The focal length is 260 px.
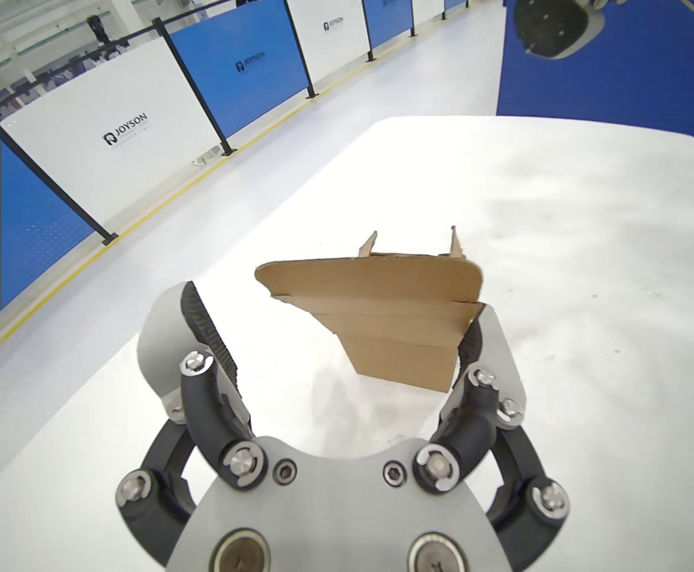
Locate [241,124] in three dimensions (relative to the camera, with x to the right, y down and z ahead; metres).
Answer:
(-1.012, -1.775, 2.656)

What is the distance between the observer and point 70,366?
1292mm

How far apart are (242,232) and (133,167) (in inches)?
53.63

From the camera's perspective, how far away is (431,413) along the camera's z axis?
0.20 m

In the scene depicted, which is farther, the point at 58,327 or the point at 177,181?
the point at 177,181

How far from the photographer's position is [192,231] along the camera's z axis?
1.83m

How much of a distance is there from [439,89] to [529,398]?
9.823 feet

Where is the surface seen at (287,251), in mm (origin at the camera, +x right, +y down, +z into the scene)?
(-74, -62, 382)

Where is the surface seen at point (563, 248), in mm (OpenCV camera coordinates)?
(240, -47, 266)

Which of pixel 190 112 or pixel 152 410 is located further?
pixel 190 112

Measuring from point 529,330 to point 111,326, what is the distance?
6.139 ft

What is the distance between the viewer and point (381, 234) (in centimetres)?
35.4

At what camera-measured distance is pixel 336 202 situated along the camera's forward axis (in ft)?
1.41

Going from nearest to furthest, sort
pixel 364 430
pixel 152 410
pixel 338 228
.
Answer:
pixel 364 430 → pixel 152 410 → pixel 338 228

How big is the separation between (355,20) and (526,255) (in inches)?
182.44

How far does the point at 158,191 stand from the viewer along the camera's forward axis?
2313 mm

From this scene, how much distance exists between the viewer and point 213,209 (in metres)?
1.96

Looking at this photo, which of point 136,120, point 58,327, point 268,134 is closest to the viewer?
point 58,327

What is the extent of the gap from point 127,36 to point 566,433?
3.34 m

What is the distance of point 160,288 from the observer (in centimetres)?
149.7

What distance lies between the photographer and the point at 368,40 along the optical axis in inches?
137.04

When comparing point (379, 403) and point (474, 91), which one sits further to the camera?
point (474, 91)

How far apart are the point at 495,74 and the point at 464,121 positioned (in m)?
2.67
